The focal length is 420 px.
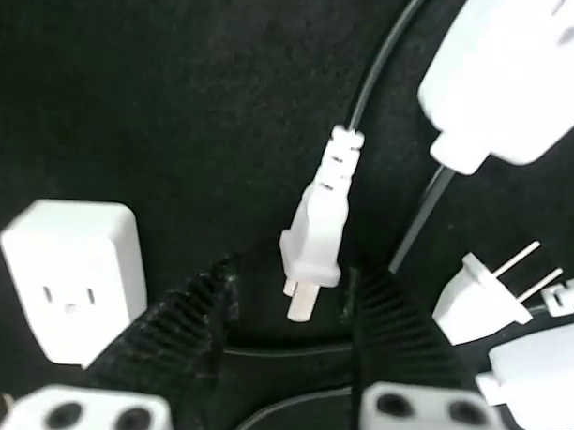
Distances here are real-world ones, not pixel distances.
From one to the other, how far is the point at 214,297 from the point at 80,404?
0.127 feet

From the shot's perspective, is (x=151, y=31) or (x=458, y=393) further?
(x=151, y=31)

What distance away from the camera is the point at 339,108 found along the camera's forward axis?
10.8 cm

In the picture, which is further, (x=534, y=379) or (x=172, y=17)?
(x=534, y=379)

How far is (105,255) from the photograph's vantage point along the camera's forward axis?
0.112m

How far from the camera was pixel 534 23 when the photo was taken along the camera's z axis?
8.0cm

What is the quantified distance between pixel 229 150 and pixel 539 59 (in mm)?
72

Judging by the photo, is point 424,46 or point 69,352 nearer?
point 424,46

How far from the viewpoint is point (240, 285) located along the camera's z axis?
0.448 ft

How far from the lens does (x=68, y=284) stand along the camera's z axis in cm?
11.5

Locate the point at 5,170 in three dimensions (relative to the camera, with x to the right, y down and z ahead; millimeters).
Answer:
(-79, -12, 118)

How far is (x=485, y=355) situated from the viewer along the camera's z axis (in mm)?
149

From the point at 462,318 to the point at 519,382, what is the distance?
0.034 metres

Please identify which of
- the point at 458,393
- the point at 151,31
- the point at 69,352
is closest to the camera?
the point at 458,393

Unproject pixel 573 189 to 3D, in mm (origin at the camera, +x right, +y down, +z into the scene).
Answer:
(78, -7, 118)

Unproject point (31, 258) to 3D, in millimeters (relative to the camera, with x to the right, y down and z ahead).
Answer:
(-67, 11, 111)

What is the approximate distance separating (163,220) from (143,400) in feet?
0.196

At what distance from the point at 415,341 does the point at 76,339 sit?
9.5cm

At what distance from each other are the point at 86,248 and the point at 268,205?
0.050m

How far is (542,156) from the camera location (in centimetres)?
11.3

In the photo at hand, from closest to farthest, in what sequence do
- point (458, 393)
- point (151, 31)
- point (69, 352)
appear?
point (458, 393), point (151, 31), point (69, 352)

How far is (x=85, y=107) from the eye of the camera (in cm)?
10.8

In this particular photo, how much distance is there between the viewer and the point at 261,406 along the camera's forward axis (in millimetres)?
165
